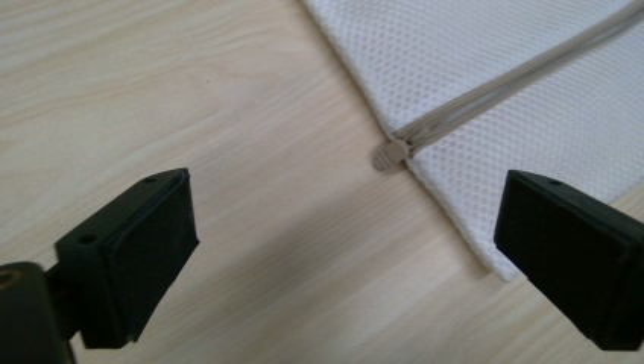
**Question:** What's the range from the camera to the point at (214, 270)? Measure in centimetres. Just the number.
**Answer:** 14.2

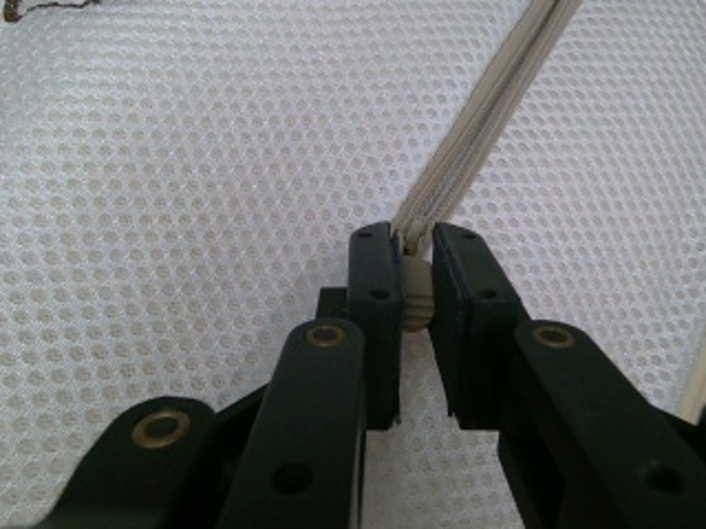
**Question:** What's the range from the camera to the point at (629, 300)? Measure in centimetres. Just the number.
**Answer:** 12.5

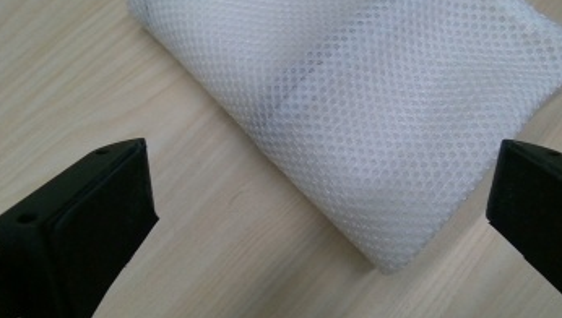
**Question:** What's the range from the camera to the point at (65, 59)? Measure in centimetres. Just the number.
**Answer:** 20.3

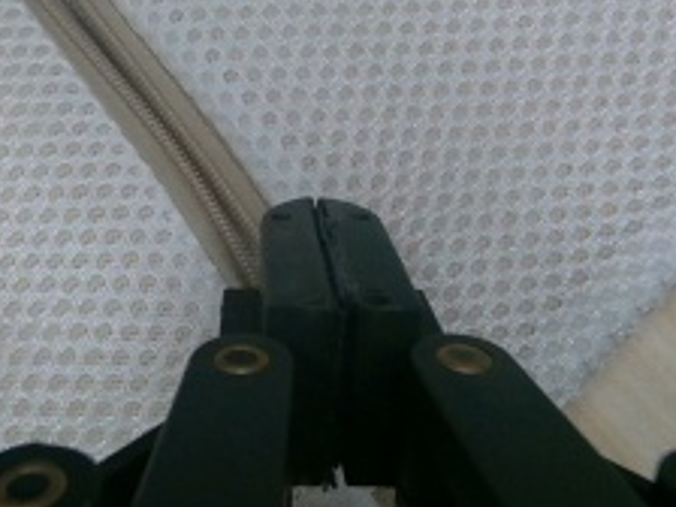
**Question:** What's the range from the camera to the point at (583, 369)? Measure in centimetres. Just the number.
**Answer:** 11.5

